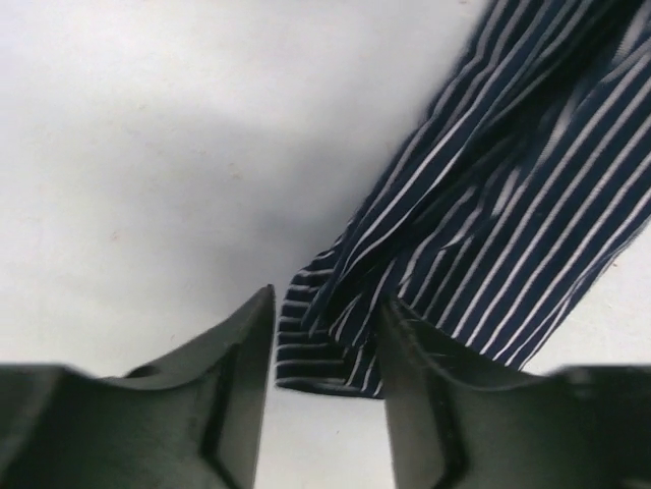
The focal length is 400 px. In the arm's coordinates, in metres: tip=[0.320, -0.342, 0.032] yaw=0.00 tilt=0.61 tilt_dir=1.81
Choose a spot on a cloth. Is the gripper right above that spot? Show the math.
Cloth: pixel (502, 208)
Where the gripper would land: (323, 294)
Error right in the picture ≈ 0.061 m
Error up in the picture ≈ 0.034 m
Picture right, in the arm's axes = (cos(yaw), sin(yaw)) = (cos(0.00), sin(0.00)) = (1.000, 0.000)
Picture up, in the arm's axes = (-sin(yaw), cos(yaw)) = (0.000, 1.000)
Move = error right × picture right + error up × picture up = 0.061 × (1.000, 0.000) + 0.034 × (0.000, 1.000) = (0.061, 0.034) m
Target = tip + move = (0.320, -0.342) + (0.061, 0.034) = (0.381, -0.308) m
Distance to move = √(0.061² + 0.034²) = 0.070 m
Lined up (within 0.02 m)? 0.070 ≥ 0.02, so no
